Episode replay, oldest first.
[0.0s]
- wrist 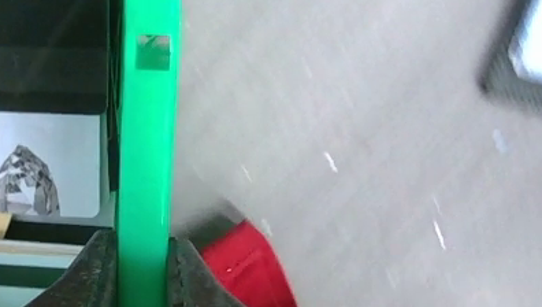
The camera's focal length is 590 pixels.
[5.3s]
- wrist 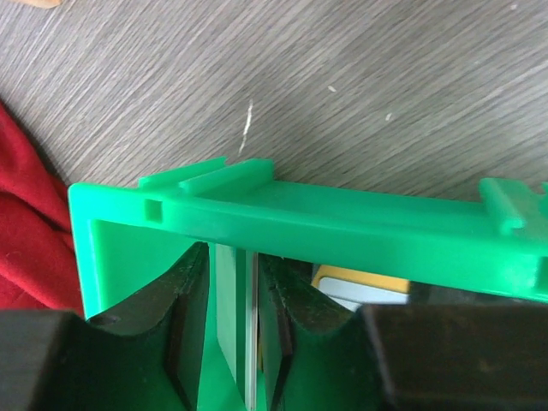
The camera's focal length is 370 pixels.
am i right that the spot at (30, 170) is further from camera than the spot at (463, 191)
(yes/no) Yes
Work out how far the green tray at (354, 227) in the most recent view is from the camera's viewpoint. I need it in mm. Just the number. 80
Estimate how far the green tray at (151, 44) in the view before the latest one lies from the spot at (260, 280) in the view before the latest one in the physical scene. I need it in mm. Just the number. 138
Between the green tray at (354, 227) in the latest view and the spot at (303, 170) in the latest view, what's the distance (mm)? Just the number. 85
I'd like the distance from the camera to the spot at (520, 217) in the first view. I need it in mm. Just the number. 263
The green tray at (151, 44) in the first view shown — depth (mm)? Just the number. 107
